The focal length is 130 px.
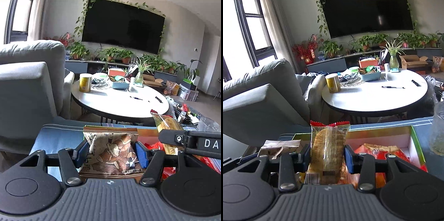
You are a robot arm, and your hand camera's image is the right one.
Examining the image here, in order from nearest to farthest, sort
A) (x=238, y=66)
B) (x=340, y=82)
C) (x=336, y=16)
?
(x=340, y=82), (x=238, y=66), (x=336, y=16)

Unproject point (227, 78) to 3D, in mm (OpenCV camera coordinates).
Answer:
(-986, -313, 941)

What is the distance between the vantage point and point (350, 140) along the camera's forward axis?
0.264 m

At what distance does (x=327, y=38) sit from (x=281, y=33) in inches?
28.94

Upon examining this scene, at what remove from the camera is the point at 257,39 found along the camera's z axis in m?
1.489

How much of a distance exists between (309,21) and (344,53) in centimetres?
78.2

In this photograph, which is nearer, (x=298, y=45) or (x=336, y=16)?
(x=336, y=16)

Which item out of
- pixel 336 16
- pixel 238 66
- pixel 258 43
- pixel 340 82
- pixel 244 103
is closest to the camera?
pixel 244 103

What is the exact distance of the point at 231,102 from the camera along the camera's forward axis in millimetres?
398

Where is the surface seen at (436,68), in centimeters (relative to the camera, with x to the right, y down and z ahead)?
(167.8, -69.3, 161.2)

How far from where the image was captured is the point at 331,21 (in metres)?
1.784

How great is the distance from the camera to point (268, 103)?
15.03 inches

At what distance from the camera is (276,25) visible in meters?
1.589

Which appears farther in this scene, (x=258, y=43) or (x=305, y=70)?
(x=305, y=70)

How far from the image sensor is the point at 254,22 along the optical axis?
1370 millimetres

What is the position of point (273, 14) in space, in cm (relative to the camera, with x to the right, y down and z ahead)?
(-88.3, -146.3, 149.5)

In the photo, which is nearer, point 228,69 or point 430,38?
point 228,69

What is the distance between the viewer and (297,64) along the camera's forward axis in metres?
1.995

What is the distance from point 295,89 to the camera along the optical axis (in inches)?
20.54

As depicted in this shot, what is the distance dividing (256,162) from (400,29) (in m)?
2.451

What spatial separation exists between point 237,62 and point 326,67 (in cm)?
130.1

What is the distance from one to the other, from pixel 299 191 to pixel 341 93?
753 mm

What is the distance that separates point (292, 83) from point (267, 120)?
0.170m
